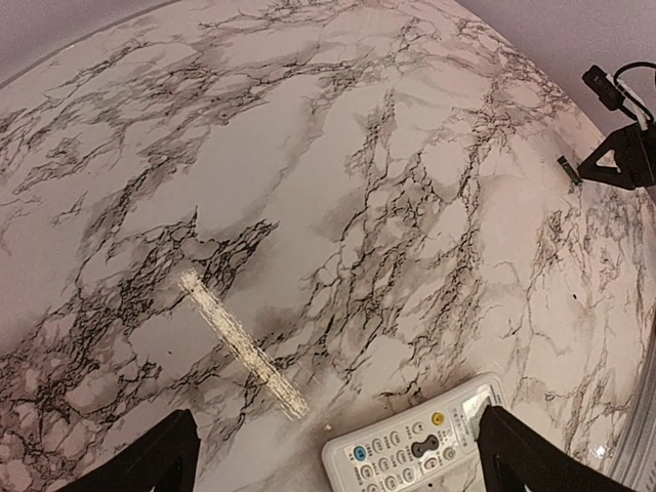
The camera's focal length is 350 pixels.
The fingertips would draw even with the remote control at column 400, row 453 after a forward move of 4.9 centimetres.
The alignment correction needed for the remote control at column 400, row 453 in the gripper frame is 3.6 centimetres to the right and 8.9 centimetres down.
